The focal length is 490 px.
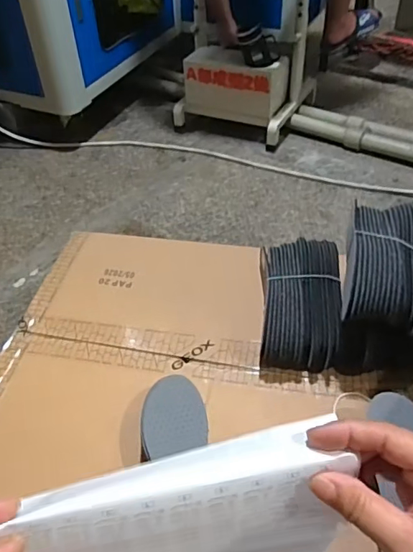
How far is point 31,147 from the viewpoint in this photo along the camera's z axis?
1.831 m

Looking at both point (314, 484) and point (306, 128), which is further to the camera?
point (306, 128)

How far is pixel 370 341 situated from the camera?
0.631 meters

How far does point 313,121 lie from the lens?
178.8 centimetres

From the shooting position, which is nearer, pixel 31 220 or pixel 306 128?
pixel 31 220

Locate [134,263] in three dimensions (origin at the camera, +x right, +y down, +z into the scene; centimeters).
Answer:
(-12.0, -2.1, 81.1)

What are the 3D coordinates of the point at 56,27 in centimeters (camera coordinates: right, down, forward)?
(-48.3, -80.1, 150.3)

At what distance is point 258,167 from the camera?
165.2 cm

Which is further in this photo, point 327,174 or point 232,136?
point 232,136

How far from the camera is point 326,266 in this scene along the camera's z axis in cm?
68.7

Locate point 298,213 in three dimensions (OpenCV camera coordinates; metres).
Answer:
(0.269, -0.185, 1.457)

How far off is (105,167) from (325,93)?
3.324ft

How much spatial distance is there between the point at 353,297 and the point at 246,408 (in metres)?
0.187

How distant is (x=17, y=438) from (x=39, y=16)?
1.369m

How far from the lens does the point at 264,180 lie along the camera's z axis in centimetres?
159.7

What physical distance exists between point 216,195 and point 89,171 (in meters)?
0.488

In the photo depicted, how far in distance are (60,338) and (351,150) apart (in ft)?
4.457

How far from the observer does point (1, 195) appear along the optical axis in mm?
1603

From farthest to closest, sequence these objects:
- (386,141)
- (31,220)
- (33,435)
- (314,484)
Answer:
(386,141) → (31,220) → (33,435) → (314,484)

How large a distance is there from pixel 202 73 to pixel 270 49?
0.801 feet

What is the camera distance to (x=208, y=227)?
1.433 meters

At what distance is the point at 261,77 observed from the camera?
5.317 ft

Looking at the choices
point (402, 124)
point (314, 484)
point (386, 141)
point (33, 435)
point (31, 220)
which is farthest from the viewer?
point (402, 124)
